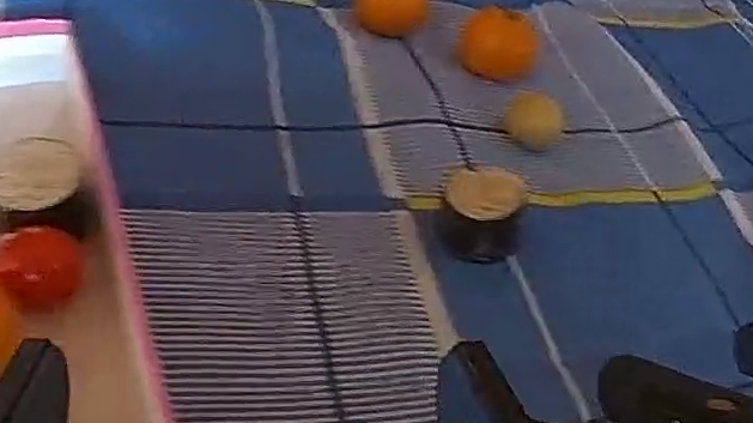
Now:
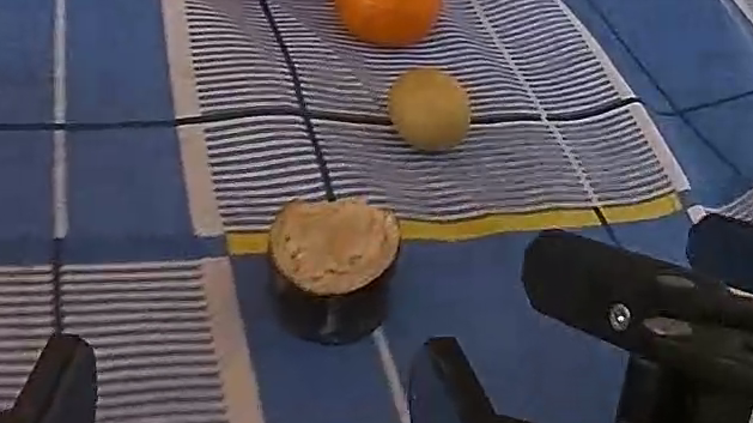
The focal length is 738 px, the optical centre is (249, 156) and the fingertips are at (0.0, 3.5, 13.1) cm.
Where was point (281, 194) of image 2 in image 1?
[440, 172]
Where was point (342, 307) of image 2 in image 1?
[489, 237]
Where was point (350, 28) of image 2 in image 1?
[473, 68]
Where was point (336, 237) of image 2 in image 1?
[487, 188]
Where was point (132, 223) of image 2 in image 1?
[342, 188]
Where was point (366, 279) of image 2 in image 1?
[507, 213]
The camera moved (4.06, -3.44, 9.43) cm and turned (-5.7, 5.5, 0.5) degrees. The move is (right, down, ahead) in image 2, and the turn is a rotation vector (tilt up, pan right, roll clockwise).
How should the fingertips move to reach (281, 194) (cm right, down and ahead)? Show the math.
Match in image 1: (440, 172)
Lens distortion: small
With the camera's turn undone = (440, 172) rotated by (5.7, -5.5, -0.5) degrees = (366, 97)
Parallax in y = 97 − 194 = -97 px
Pixels from centre = 97 − 156 = -59 px
Depth = (focal length × move down − pixels from centre × move ahead) ÷ parallax = (738 × (-3.44) − (-59) × 9.43) ÷ (-97) = (-2538.72 − (-556.37)) ÷ (-97) = -1982.35 ÷ (-97) = 20.4 cm
Right of the camera = (x − centre x) × depth ÷ focal length = (281 − 249) × 20.4 ÷ 738 = 0.9 cm
Down from the camera = (y − centre y) × depth ÷ focal length = (194 − 156) × 20.4 ÷ 738 = 1.1 cm
Offset = (right, down, depth) − fingertips = (0.9, 1.1, 20.4) − (0.0, 3.5, 13.1) = (0.9, -2.4, 7.3) cm
Between the fingers? no
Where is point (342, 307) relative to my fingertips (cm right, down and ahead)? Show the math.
Match in image 1: (489, 237)
Lens distortion: small
With the camera's turn undone = (489, 237) rotated by (5.7, -5.5, -0.5) degrees = (412, 160)
Parallax in y = 160 − 307 = -147 px
Pixels from centre = 160 − 156 = 4 px
Depth = (focal length × move down − pixels from centre × move ahead) ÷ parallax = (738 × (-3.44) − 4 × 9.43) ÷ (-147) = (-2538.72 − 37.72) ÷ (-147) = -2576.44 ÷ (-147) = 17.5 cm
Right of the camera = (x − centre x) × depth ÷ focal length = (342 − 249) × 17.5 ÷ 738 = 2.2 cm
Down from the camera = (y − centre y) × depth ÷ focal length = (307 − 156) × 17.5 ÷ 738 = 3.6 cm
Offset = (right, down, depth) − fingertips = (2.2, 3.6, 17.5) − (0.0, 3.5, 13.1) = (2.2, 0.1, 4.4) cm
Between the fingers? no
